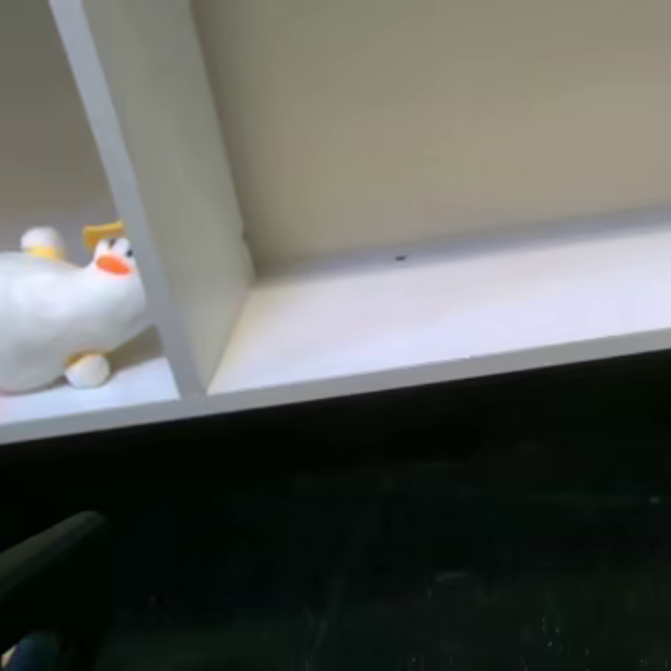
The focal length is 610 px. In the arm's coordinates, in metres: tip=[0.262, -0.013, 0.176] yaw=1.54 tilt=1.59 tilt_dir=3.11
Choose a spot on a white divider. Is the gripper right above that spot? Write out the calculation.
White divider: at (131, 38)
Where the gripper would land: below the image
Offset right in the image ~ -0.125 m
Offset up in the image ~ 0.250 m
Image right, in the arm's axes = (cos(yaw), sin(yaw)) = (cos(1.54), sin(1.54)) = (0.031, 1.000)
Image up, in the arm's axes = (-sin(yaw), cos(yaw)) = (-1.000, 0.031)
Move = offset right * image right + offset up * image up = -0.125 * (0.031, 1.000) + 0.250 * (-1.000, 0.031) = (-0.254, -0.117) m
New position = tip + move = (0.262, -0.013) + (-0.254, -0.117) = (0.008, -0.130) m
Distance to move = sqrt((-0.254)**2 + (-0.117)**2) = 0.280 m
Lined up (within 0.02 m)? 0.280 >= 0.02, so no
